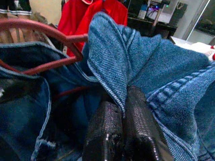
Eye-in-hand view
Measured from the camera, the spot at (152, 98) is 0.098 m away.
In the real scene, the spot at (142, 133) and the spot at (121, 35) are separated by 0.064 m, point to point.
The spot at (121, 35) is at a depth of 0.092 m.
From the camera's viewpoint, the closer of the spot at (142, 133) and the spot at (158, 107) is the spot at (142, 133).
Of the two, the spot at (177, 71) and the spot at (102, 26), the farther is the spot at (177, 71).
